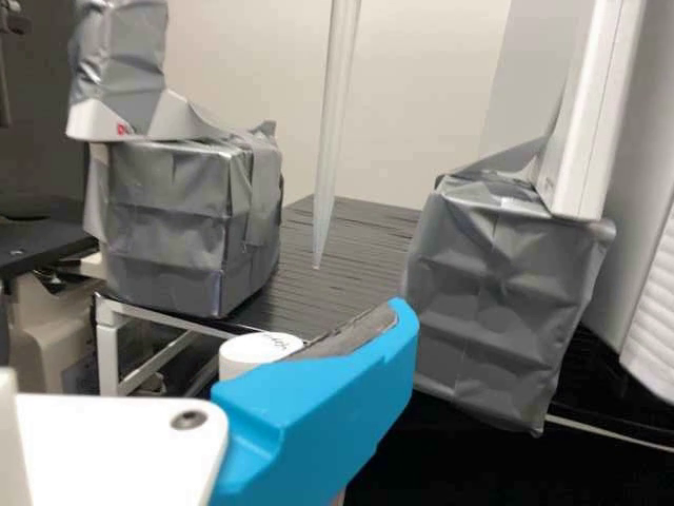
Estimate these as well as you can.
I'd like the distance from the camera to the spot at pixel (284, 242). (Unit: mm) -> Its depth is about 516 mm.
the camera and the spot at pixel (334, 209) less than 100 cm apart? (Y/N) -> Y
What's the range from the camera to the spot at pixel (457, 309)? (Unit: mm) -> That's 246 mm.
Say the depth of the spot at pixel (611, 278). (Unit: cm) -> Approximately 26 cm.
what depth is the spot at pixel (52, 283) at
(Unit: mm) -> Depth: 367 mm.
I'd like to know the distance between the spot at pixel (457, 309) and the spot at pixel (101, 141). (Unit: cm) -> ~24 cm
